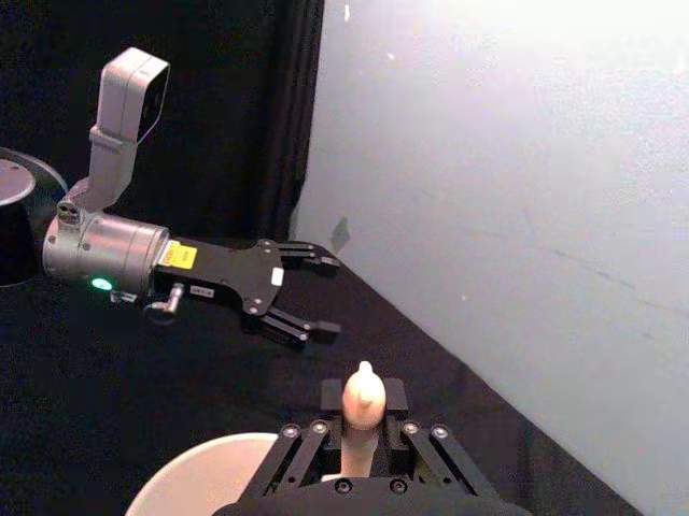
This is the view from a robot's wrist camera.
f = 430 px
Operator: How far off is the spot at pixel column 652, row 151 from whoever took this picture? (in mm) Digits only.
Robot: 359
Operator: From the camera, how far is the spot at pixel column 171, row 387? (in mm) Digits only.
Robot: 393
Operator: Please tell me the depth of the spot at pixel column 177, row 487 as seen from the camera. (in mm) Digits only.
Robot: 233
Operator: The spot at pixel column 171, row 387 from the spot at pixel column 366, row 200, distance? (in mm) Digits only.
Robot: 462
